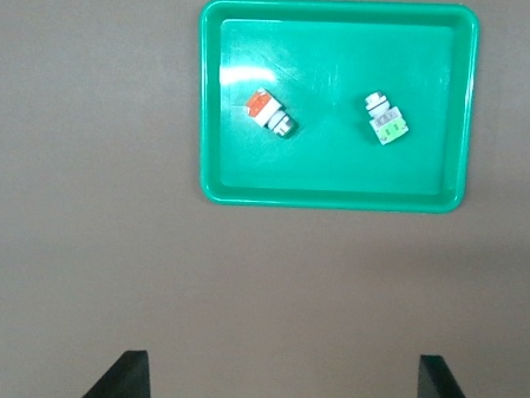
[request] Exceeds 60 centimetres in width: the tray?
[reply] no
